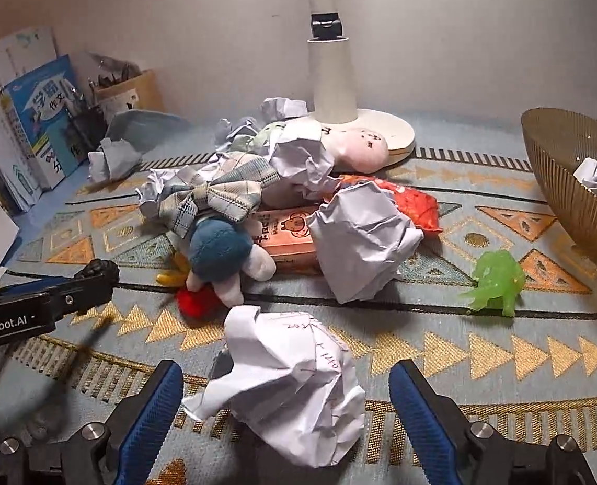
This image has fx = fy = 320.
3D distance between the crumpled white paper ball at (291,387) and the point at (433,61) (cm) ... 42
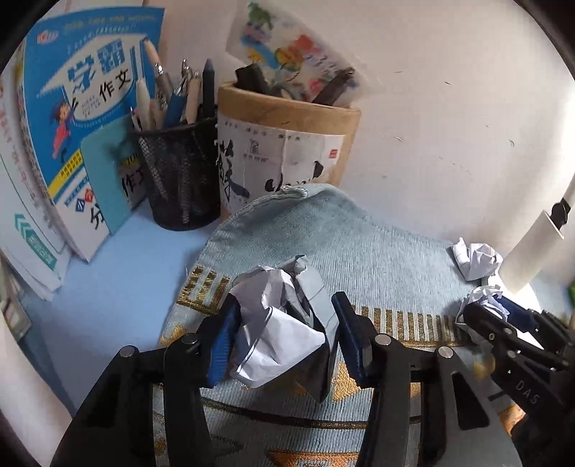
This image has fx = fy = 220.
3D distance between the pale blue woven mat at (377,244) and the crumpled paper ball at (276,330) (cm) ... 16
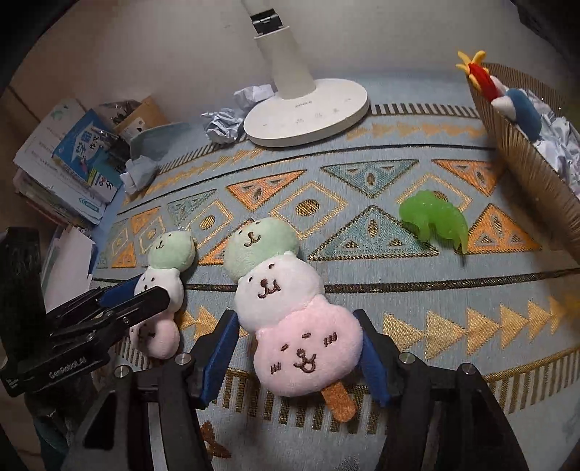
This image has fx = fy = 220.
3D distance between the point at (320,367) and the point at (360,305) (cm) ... 5
